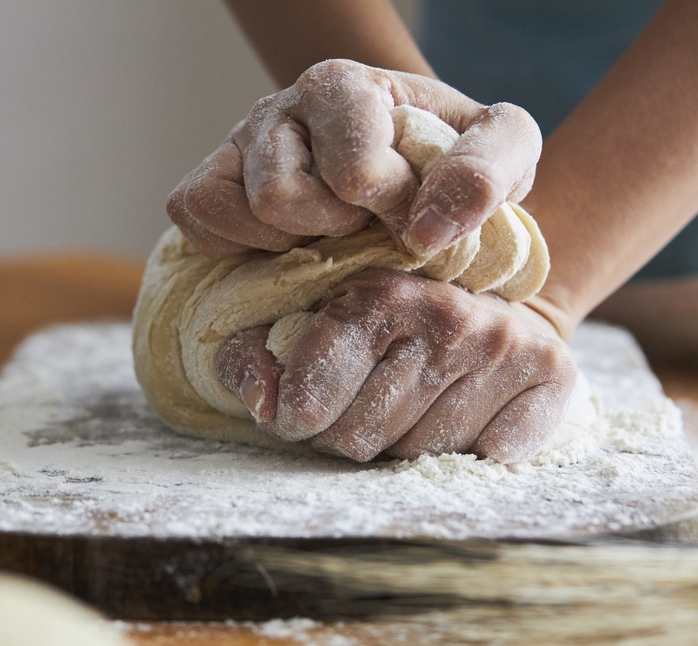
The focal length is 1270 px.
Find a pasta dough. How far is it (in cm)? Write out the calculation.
Position in the image: (292, 290)
Endpoints: (136, 362), (516, 206)
Apparent size = √((516 - 136)² + (362 - 206)²) = 411 px
Physical size ≈ 11.2 cm
Depth = focal length · physical size / apparent size = 1270 · 11.2 / 411 = 34.6 cm
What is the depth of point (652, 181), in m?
0.396
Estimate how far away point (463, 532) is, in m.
0.281
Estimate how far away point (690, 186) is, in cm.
39.8
